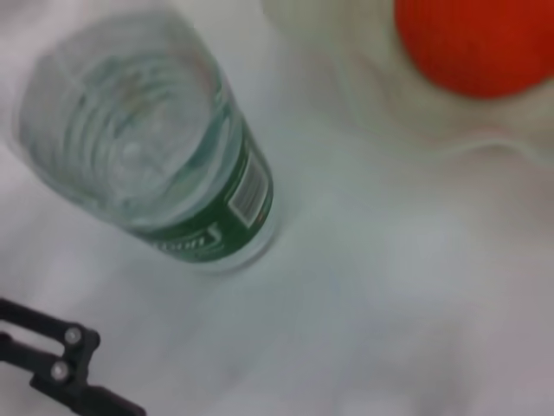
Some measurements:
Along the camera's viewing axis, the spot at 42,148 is 137 mm out.
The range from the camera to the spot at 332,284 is 231 mm.
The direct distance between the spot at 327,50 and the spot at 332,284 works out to 117 mm.
